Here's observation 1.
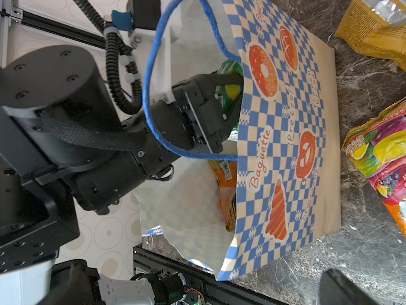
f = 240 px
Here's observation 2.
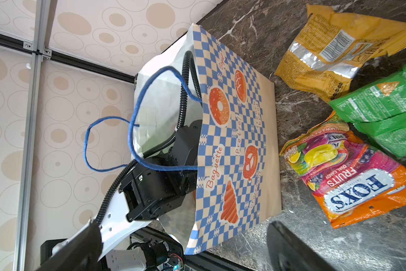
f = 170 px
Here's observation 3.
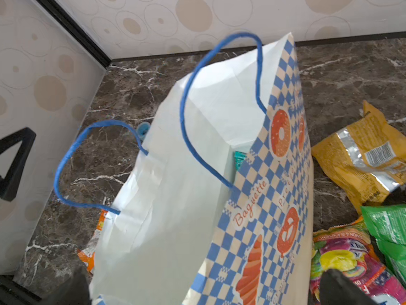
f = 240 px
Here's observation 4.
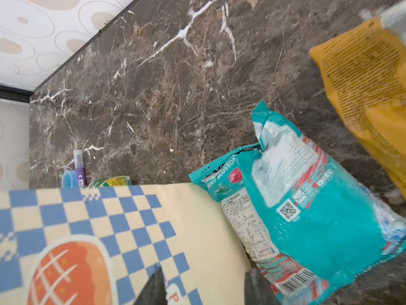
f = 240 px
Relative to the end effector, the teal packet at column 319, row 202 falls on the right.
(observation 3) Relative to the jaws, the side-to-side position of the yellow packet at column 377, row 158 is 29.1 centimetres right.
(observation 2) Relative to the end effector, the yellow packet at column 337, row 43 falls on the right.
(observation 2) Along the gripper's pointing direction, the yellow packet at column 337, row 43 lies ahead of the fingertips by 26.1 centimetres.
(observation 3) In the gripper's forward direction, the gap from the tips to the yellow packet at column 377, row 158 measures 28.3 centimetres.
